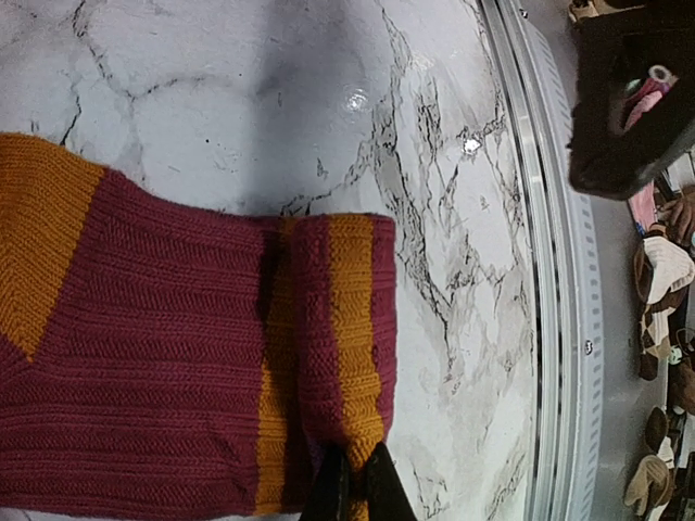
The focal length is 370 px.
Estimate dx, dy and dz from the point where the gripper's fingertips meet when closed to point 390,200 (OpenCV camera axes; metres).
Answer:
(0.011, -0.077, 0.033)

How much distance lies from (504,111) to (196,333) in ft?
0.635

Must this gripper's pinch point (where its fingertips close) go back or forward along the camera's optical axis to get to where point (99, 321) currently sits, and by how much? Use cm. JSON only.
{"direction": "back", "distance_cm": 2.7}

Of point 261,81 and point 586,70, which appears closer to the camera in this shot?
point 586,70

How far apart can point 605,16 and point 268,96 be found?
108mm

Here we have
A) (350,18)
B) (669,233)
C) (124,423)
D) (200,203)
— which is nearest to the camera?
(124,423)

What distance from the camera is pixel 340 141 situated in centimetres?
11.7

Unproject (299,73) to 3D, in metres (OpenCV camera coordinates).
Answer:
(-0.019, -0.066, 0.111)

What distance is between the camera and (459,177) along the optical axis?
0.150 m

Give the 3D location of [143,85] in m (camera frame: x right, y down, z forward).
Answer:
(-0.059, -0.051, 0.082)

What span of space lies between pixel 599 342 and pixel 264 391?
0.842 feet

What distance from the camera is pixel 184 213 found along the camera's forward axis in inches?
3.23

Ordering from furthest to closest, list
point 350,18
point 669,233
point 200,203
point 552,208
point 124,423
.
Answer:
point 669,233, point 552,208, point 350,18, point 200,203, point 124,423

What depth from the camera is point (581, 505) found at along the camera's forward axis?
8.18 inches

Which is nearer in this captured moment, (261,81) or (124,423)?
(124,423)

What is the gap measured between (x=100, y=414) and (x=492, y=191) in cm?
17.2

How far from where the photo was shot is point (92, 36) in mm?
73

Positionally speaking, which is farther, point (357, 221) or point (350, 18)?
point (350, 18)

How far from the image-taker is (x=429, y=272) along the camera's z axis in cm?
13.2

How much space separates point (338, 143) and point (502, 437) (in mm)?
145

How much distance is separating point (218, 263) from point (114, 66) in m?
0.066

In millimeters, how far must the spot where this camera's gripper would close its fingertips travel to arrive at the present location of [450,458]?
56

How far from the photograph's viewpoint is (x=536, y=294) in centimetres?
18.2

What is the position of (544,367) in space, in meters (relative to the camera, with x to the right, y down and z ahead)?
(0.106, 0.056, 0.182)

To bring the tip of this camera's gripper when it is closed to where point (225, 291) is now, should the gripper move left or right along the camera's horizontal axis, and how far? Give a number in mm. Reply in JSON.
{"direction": "left", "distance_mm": 32}

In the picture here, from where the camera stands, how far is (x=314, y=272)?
81mm

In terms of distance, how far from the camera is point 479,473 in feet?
0.454
